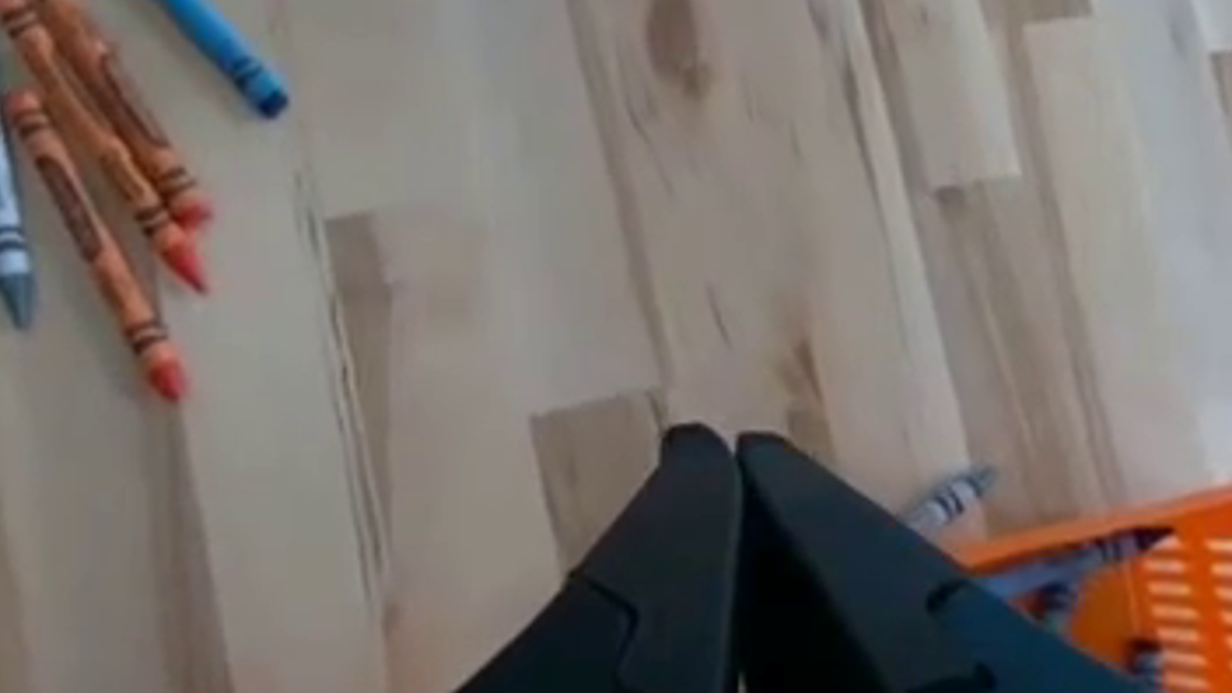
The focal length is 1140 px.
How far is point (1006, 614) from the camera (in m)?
0.070
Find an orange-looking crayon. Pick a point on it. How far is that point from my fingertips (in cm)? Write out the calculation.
Where the fingertips would meet: at (750, 479), depth ≈ 10.9 cm
Orange-looking crayon: at (22, 106), depth ≈ 28.3 cm
Forward = object depth - fingertip depth = 28.3 - 10.9 = 17.4 cm
Right of the fingertips ≈ -16.5 cm
Down from the fingertips ≈ -6.3 cm
Straight-line distance = sqrt(forward^2 + right^2 + down^2) = sqrt(17.4^2 + (-16.5)^2 + (-6.3)^2) = 24.8 cm
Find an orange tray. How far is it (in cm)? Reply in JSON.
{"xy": [1212, 596], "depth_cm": 33.2}
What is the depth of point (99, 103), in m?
0.292
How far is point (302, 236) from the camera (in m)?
0.305
